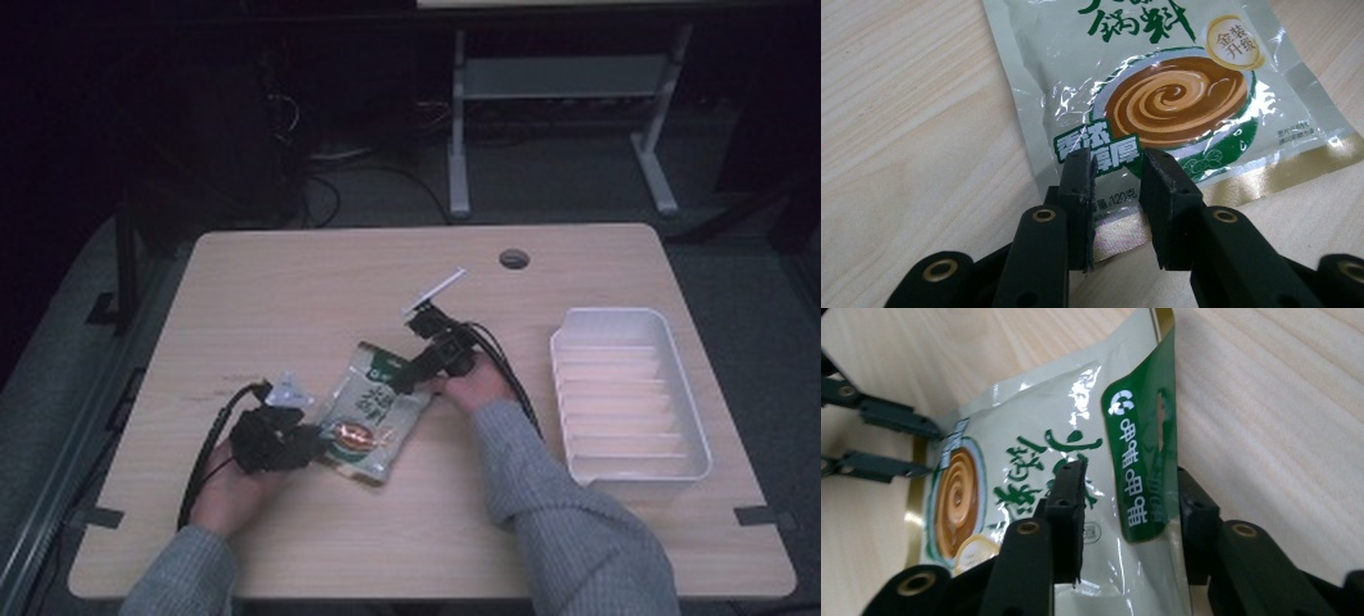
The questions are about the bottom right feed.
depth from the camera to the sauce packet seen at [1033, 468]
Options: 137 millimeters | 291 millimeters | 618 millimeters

137 millimeters

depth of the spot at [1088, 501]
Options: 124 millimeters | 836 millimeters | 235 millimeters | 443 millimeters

124 millimeters

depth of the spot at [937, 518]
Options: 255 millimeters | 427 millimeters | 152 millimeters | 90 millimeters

152 millimeters

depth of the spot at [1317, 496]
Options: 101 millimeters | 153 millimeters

101 millimeters

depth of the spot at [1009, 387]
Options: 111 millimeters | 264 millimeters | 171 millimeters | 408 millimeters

171 millimeters

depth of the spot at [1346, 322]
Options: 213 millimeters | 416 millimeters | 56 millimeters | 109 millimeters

109 millimeters

